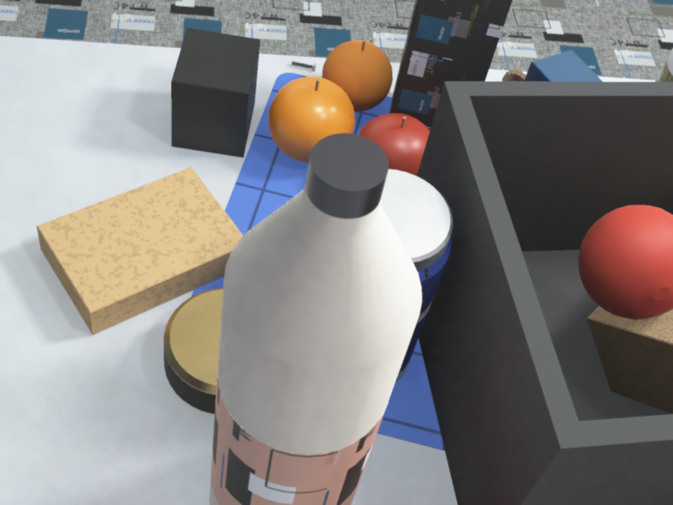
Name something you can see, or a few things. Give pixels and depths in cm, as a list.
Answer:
- bottle (312, 336): 37.8 cm

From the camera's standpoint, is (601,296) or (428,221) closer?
(428,221)

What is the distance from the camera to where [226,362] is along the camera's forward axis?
0.429 meters

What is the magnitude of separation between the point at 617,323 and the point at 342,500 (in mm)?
231

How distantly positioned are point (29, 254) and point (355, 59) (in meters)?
0.307

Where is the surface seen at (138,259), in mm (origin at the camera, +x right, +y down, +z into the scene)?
(-140, 5, 657)

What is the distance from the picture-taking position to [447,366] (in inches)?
24.28

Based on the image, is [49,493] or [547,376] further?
[49,493]

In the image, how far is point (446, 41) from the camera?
0.705 metres

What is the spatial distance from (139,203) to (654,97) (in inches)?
14.58

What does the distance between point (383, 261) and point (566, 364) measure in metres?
0.350

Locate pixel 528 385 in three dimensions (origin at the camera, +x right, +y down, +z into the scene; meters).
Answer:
(0.100, 0.069, 0.483)

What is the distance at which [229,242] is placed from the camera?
678 mm

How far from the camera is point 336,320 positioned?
0.375 metres

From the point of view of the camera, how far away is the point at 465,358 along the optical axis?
0.581 metres

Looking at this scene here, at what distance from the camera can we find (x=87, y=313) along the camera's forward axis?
2.076 feet

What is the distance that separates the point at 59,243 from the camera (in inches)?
25.86
